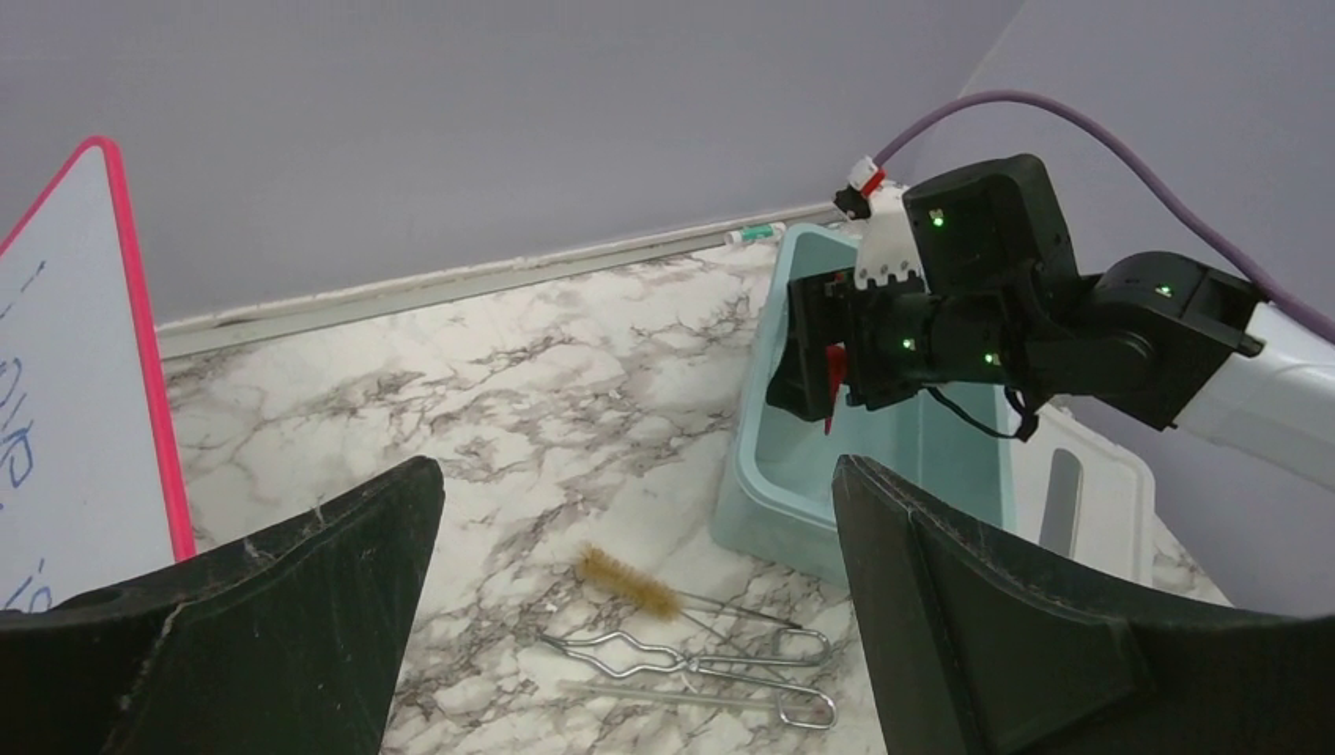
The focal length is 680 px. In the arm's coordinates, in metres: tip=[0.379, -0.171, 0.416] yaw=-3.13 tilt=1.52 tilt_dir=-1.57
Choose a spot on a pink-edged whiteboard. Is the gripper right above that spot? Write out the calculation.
Pink-edged whiteboard: at (95, 511)
Spot straight below the gripper: below the picture
Offset right in the picture ≈ -0.196 m
Offset up in the picture ≈ 0.056 m
Picture right, in the arm's axes = (cos(yaw), sin(yaw)) = (cos(-3.13), sin(-3.13)) = (-1.000, -0.012)
Picture up, in the arm's axes = (-sin(yaw), cos(yaw)) = (0.012, -1.000)
Move = offset right * picture right + offset up * picture up = -0.196 * (-1.000, -0.012) + 0.056 * (0.012, -1.000) = (0.197, -0.054) m
Target = tip + move = (0.379, -0.171) + (0.197, -0.054) = (0.576, -0.225) m
Distance to move = sqrt(0.197^2 + (-0.054)^2) = 0.204 m
Lined up (within 0.02 m)? 0.204 >= 0.02, so no
